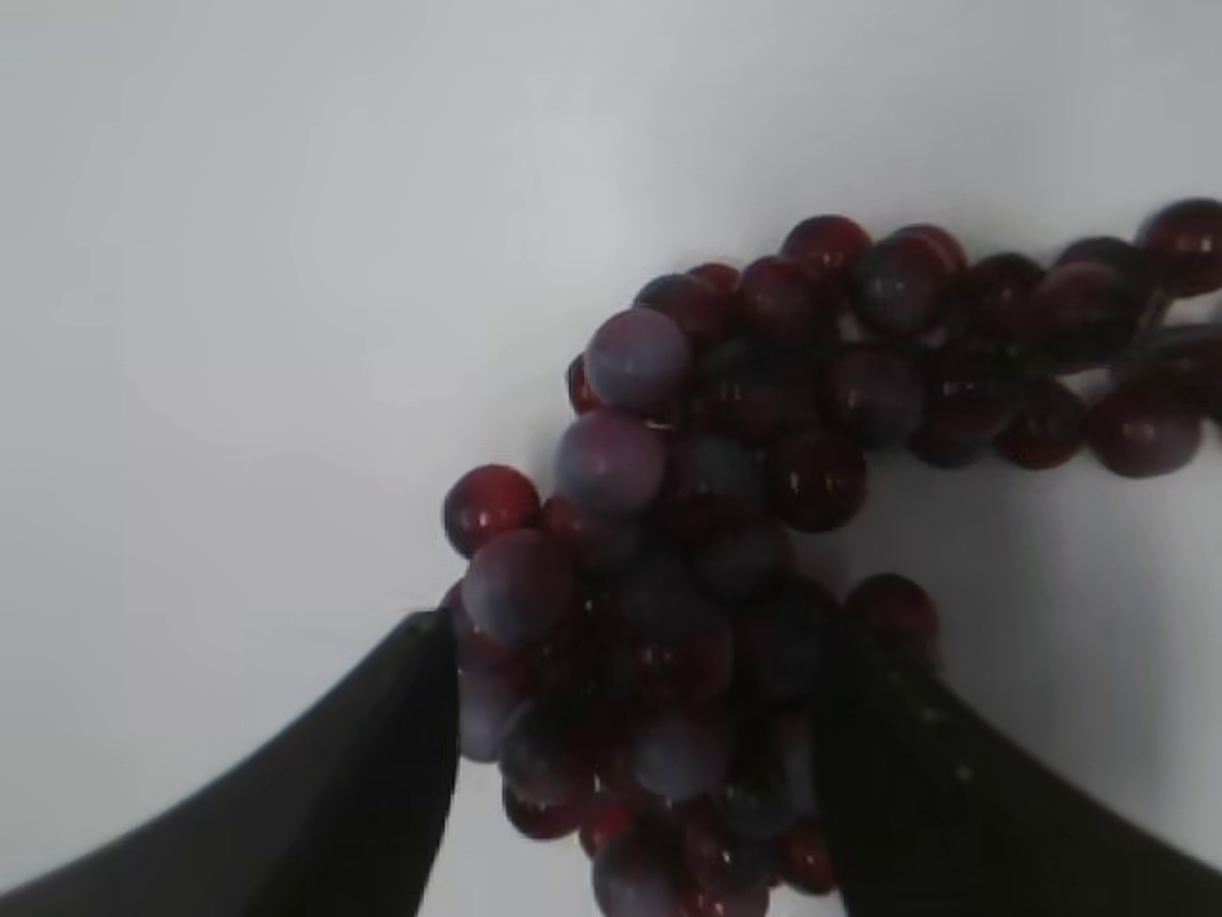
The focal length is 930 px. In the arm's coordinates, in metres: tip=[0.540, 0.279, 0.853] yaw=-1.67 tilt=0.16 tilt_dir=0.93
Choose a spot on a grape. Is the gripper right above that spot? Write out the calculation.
Grape: at (726, 575)
Where the gripper would land: (661, 565)
Gap right in the picture ≈ 0.011 m
Gap up in the picture ≈ 0.000 m
Picture right, in the arm's axes = (cos(yaw), sin(yaw)) = (cos(-1.67), sin(-1.67)) = (-0.099, -0.995)
Picture up, in the arm's axes = (-sin(yaw), cos(yaw)) = (0.995, -0.099)
Move = gap right × picture right + gap up × picture up = 0.011 × (-0.099, -0.995) + 0.000 × (0.995, -0.099) = (-0.001, -0.011) m
Goal = tip + move = (0.540, 0.279) + (-0.001, -0.011) = (0.539, 0.268) m
Length of the move = √((-0.001)² + (-0.011)²) = 0.011 m
Lined up (within 0.02 m)? 0.011 < 0.02, so yes
